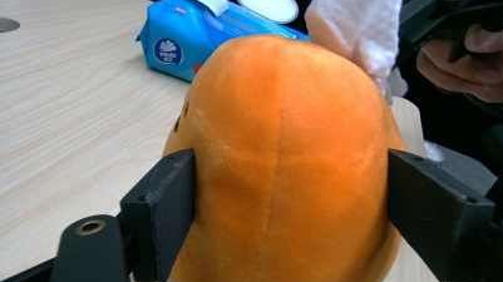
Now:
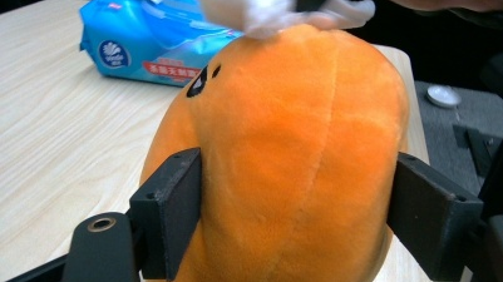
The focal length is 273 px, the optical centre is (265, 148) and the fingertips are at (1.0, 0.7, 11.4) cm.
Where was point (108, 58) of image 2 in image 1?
[161, 53]
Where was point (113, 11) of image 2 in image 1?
[178, 14]
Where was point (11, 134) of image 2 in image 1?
[64, 103]
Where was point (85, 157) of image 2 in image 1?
[132, 138]
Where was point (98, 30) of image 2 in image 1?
[160, 28]
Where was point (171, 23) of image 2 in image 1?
[227, 35]
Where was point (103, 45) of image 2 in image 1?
[160, 41]
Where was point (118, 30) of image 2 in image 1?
[179, 32]
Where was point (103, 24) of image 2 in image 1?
[166, 23]
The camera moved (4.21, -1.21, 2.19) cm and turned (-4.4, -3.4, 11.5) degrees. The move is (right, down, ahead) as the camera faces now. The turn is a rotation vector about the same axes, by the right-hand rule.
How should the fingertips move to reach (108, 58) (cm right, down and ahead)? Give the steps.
Same point in image 1: (161, 53)
Lens distortion: small
Without the rotation = (161, 53) rotated by (4.4, 3.4, -11.5) degrees = (158, 53)
Disparity in x = 158 - 108 = 50 px
Pixels from centre = 158 - 265 = -107 px
Depth = (focal length * move right - pixels from centre * move ahead) / disparity = (273 * 4.21 - (-107) * 2.19) / 50 = (1149.33 - (-234.33)) / 50 = 1383.66 / 50 = 27.7 cm
Right of the camera ~ -16.2 cm
Down from the camera ~ -9.2 cm
Offset = (right, down, depth) - fingertips = (-16.2, -9.2, 27.7) - (1.0, 0.7, 11.4) = (-17.2, -9.9, 16.3) cm
Between the fingers? no
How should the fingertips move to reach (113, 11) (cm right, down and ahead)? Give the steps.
Same point in image 1: (178, 14)
Lens distortion: small
Without the rotation = (178, 14) rotated by (4.4, 3.4, -11.5) degrees = (165, 9)
Disparity in x = 165 - 113 = 52 px
Pixels from centre = 165 - 265 = -100 px
Depth = (focal length * move right - pixels from centre * move ahead) / disparity = (273 * 4.21 - (-100) * 2.19) / 52 = (1149.33 - (-219)) / 52 = 1368.33 / 52 = 26.3 cm
Right of the camera ~ -14.8 cm
Down from the camera ~ -13.3 cm
Offset = (right, down, depth) - fingertips = (-14.8, -13.3, 26.3) - (1.0, 0.7, 11.4) = (-15.8, -14.0, 14.9) cm
Between the fingers? no
